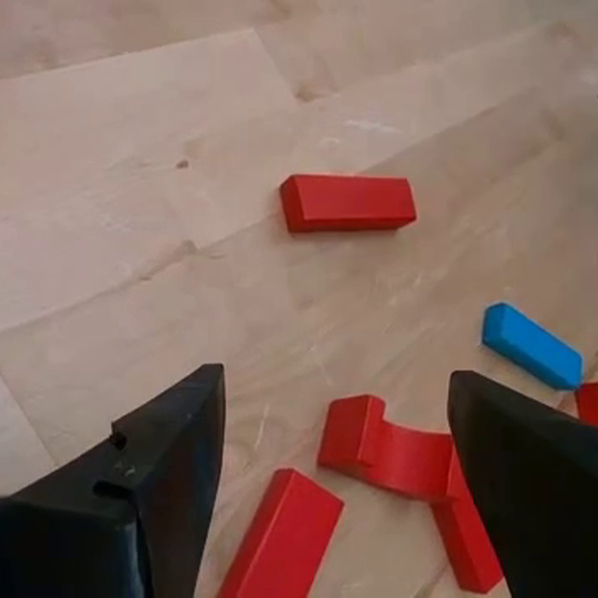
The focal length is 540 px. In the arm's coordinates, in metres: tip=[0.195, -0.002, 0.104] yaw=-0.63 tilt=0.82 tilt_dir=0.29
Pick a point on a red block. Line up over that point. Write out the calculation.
Red block: at (329, 201)
Spot straight below the gripper: (149, 425)
Gap right in the picture ≈ 0.078 m
Gap up in the picture ≈ 0.109 m
Picture right, in the arm's axes = (cos(yaw), sin(yaw)) = (cos(-0.63), sin(-0.63)) = (0.808, -0.589)
Picture up, in the arm's axes = (-sin(yaw), cos(yaw)) = (0.589, 0.808)
Move = gap right × picture right + gap up × picture up = 0.078 × (0.808, -0.589) + 0.109 × (0.589, 0.808) = (0.127, 0.042) m
Goal = tip + move = (0.195, -0.002) + (0.127, 0.042) = (0.322, 0.040) m
Distance to move = √(0.127² + 0.042²) = 0.134 m
Already lined up (within 0.02 m)? 0.134 ≥ 0.02, so no
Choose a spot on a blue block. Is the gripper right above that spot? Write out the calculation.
Blue block: at (514, 334)
Spot straight below the gripper: (149, 425)
Gap right in the picture ≈ 0.209 m
Gap up in the picture ≈ 0.056 m
Picture right, in the arm's axes = (cos(yaw), sin(yaw)) = (cos(-0.63), sin(-0.63)) = (0.808, -0.589)
Picture up, in the arm's axes = (-sin(yaw), cos(yaw)) = (0.589, 0.808)
Move = gap right × picture right + gap up × picture up = 0.209 × (0.808, -0.589) + 0.056 × (0.589, 0.808) = (0.202, -0.078) m
Goal = tip + move = (0.195, -0.002) + (0.202, -0.078) = (0.397, -0.080) m
Distance to move = √(0.202² + (-0.078)²) = 0.217 m
Lined up (within 0.02 m)? 0.217 ≥ 0.02, so no
